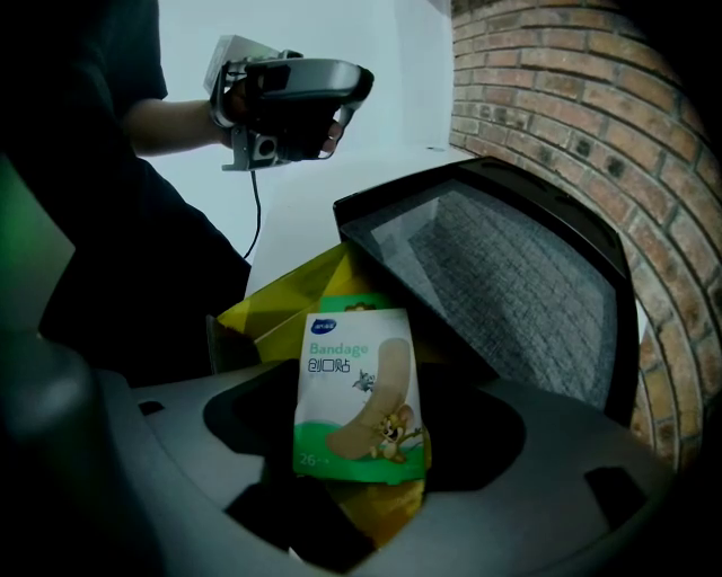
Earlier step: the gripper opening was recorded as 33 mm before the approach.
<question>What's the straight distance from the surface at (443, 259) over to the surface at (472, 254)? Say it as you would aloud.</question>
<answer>Twenty-one millimetres.</answer>
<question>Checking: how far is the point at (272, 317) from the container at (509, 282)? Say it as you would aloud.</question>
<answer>One hundred sixty-nine millimetres.</answer>
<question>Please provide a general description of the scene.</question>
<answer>A package with cartoon artwork is positioned between the gripper's jaws in the foreground, with a yellow object and a dark open container behind it. A person in dark clothing stands at the left with a hand-held device. A white surface and a curved-looking brick wall are visible in the background.</answer>
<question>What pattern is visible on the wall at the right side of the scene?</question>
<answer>A brick pattern.</answer>
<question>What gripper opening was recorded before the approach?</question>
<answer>The recorded gripper opening was 33 mm.</answer>
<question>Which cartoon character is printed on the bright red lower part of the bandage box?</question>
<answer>The lower part is green, not red; it shows a cartoon mouse.</answer>
